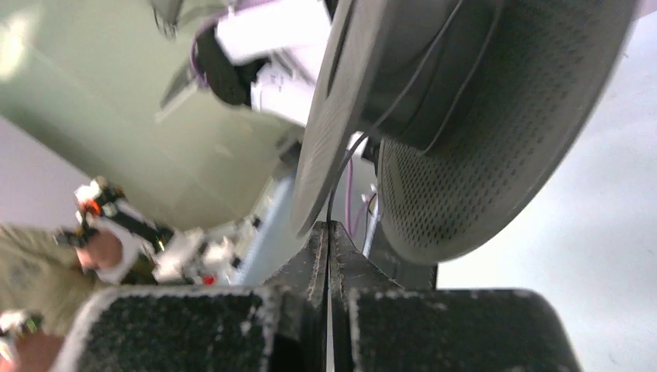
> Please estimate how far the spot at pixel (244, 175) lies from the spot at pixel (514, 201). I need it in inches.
66.4
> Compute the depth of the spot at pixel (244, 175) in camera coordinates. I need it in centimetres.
171.6
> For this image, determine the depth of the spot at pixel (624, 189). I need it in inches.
14.5
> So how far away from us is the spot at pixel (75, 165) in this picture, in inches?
66.9
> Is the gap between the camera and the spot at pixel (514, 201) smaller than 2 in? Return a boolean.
False
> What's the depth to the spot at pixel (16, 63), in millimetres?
1395
